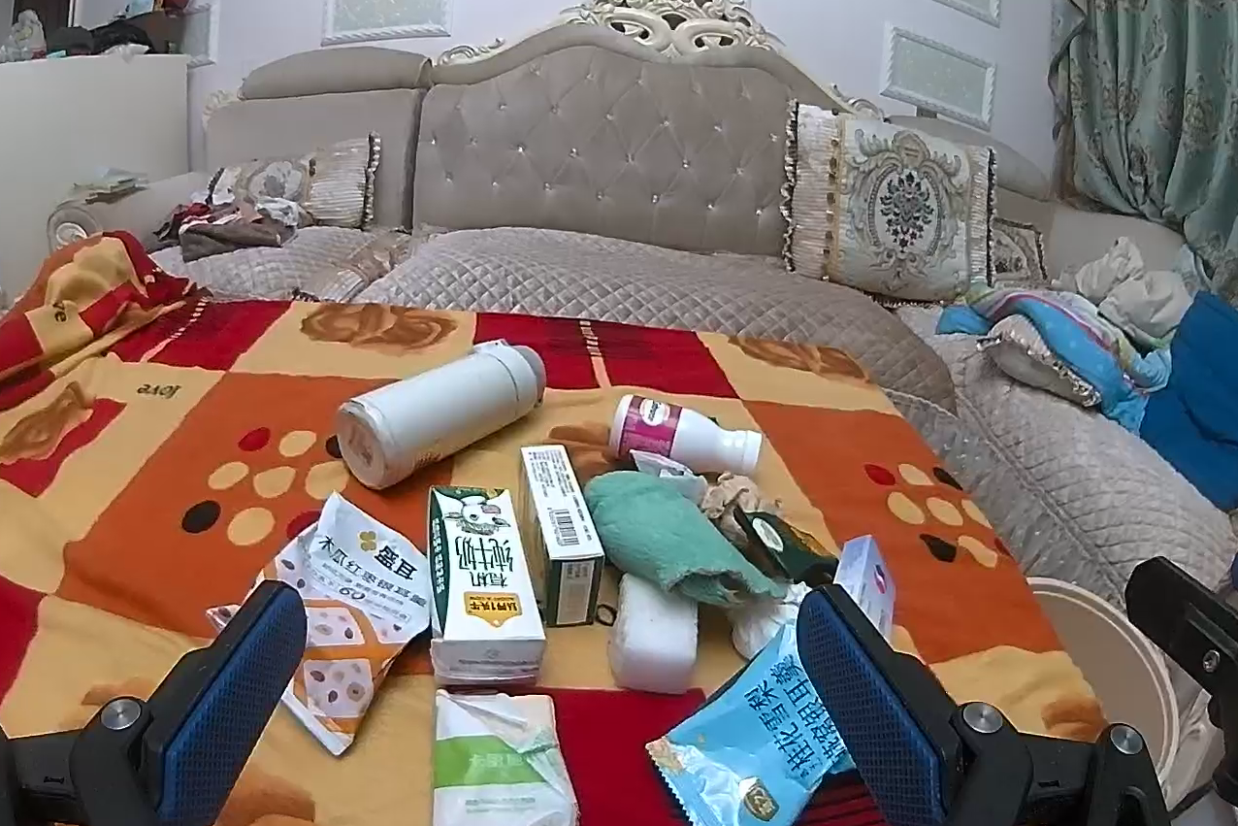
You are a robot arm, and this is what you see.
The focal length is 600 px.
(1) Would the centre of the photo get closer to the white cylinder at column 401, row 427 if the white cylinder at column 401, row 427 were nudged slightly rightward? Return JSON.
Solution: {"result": "yes"}
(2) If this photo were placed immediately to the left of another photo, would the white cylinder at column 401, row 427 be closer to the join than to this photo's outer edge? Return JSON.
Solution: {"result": "no"}
